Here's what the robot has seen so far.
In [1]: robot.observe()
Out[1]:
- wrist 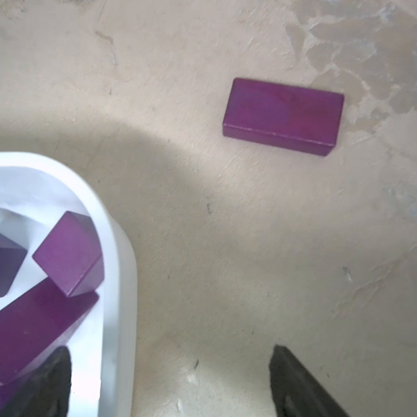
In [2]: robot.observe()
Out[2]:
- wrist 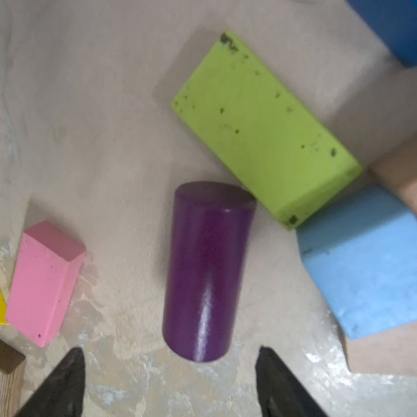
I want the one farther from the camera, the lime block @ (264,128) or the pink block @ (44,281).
The pink block

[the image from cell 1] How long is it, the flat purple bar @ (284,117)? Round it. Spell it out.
Six centimetres

